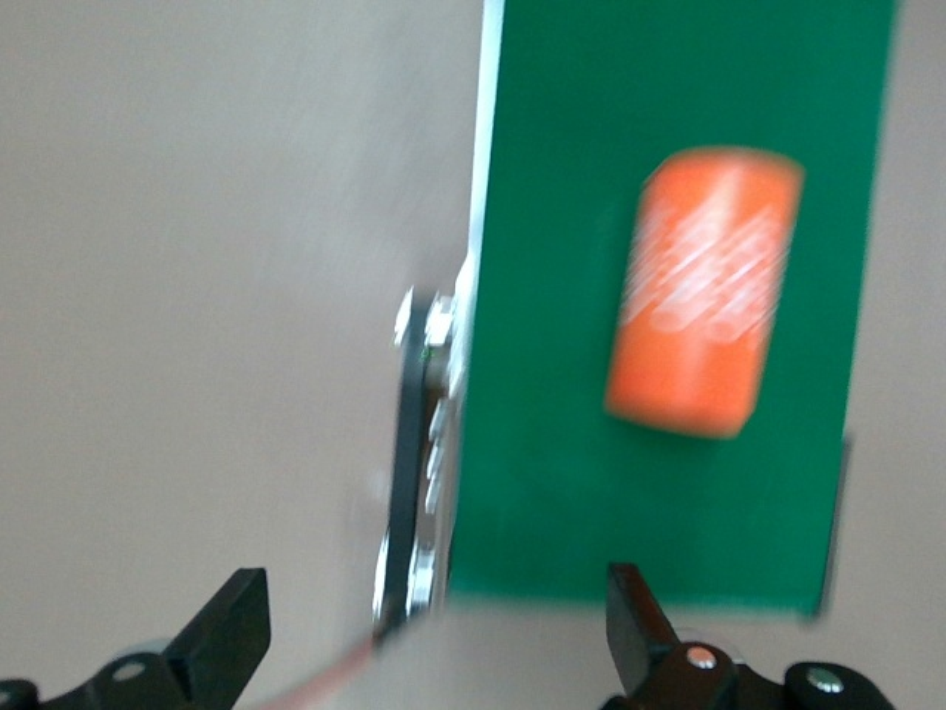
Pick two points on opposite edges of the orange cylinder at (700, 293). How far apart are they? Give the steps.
Physical span ≈ 10.6 cm
Edges: (673, 431), (730, 148)
Apparent span = √((730 − 673)² + (431 − 148)²) = 289 px
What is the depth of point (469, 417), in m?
0.21
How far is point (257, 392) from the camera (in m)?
0.28
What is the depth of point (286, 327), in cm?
27.4
